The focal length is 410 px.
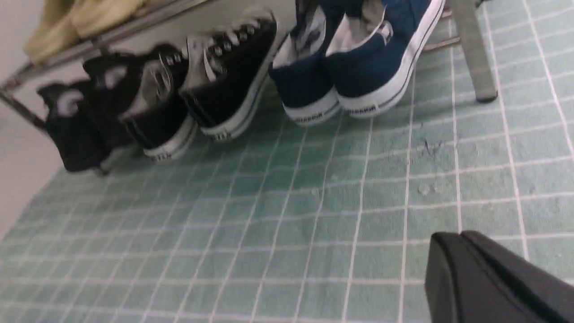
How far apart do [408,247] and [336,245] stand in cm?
7.2

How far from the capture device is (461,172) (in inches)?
15.27

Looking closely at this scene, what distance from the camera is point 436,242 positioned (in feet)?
0.37

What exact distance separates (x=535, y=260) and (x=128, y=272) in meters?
0.46

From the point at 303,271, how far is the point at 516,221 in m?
0.19

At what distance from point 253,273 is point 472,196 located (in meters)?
0.23

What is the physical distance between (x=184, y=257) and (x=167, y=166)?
20.7cm

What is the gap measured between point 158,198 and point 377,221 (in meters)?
0.36

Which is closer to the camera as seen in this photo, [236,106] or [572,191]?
[572,191]

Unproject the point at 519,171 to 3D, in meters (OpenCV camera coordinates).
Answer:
(0.205, 0.005, 0.361)

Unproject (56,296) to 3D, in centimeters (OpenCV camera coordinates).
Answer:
(-32.8, 18.6, 57.9)

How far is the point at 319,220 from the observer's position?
1.425 ft

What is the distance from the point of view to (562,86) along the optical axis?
15.53 inches

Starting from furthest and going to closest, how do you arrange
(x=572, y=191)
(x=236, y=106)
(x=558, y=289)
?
(x=236, y=106) → (x=572, y=191) → (x=558, y=289)

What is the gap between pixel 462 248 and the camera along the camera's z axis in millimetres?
104

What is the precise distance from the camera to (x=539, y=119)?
1.260 feet

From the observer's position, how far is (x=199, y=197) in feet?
1.86

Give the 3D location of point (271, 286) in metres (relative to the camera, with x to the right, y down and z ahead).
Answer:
(-0.015, 0.122, 0.409)

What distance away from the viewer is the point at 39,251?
0.69 meters

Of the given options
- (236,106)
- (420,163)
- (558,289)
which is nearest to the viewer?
(558,289)

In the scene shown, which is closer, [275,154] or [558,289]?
[558,289]

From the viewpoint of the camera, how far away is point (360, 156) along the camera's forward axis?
0.47m

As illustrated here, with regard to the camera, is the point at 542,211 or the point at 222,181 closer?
the point at 542,211
